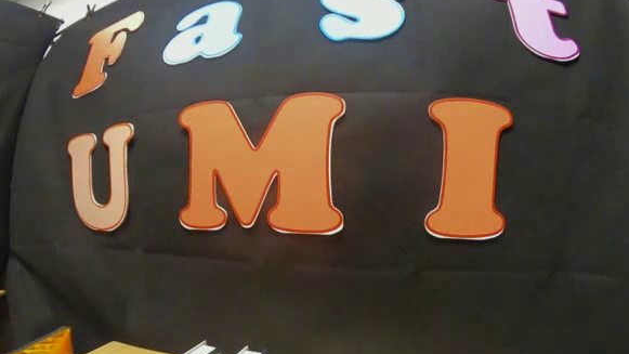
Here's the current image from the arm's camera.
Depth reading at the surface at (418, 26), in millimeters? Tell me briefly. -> Along the camera's viewing axis, the surface at (418, 26) is 656 millimetres out.
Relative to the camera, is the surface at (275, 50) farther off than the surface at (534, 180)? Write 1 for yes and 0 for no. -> 1
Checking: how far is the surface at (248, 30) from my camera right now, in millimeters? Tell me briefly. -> The camera sees the surface at (248, 30) at a depth of 774 millimetres.
